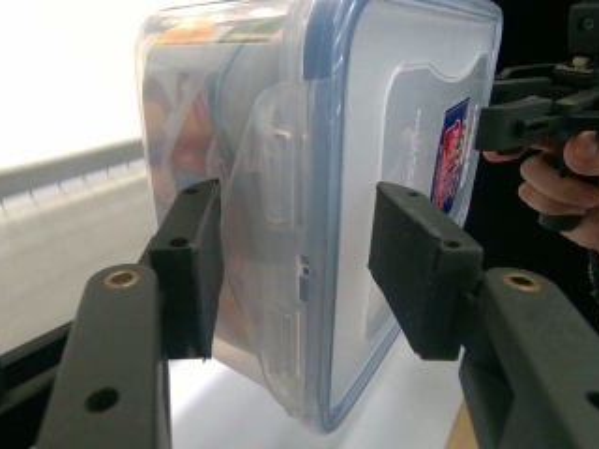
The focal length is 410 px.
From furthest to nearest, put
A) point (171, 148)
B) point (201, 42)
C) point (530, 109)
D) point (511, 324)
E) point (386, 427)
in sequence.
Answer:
point (386, 427)
point (530, 109)
point (171, 148)
point (201, 42)
point (511, 324)

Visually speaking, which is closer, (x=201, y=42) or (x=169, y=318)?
(x=169, y=318)

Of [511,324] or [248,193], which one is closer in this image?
[511,324]

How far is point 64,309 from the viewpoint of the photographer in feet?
0.976

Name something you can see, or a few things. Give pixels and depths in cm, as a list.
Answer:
- container (343,139): 10.3 cm

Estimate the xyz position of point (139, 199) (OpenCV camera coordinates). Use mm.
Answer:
(-165, -26, 407)

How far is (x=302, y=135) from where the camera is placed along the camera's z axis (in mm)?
101

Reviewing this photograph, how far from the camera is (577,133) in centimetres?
24.0

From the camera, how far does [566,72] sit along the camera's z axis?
0.917 ft

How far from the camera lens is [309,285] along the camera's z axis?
118 millimetres

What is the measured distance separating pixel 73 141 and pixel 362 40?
1.365ft

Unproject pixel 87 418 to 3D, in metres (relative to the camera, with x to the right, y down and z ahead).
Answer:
(-0.025, 0.023, 0.046)

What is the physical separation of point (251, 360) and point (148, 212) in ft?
0.918

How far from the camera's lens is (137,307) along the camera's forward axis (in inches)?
2.59

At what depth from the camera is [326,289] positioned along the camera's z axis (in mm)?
117

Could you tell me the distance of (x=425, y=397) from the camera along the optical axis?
1.389 feet

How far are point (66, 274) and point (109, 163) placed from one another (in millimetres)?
153

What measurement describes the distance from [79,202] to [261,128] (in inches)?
12.86
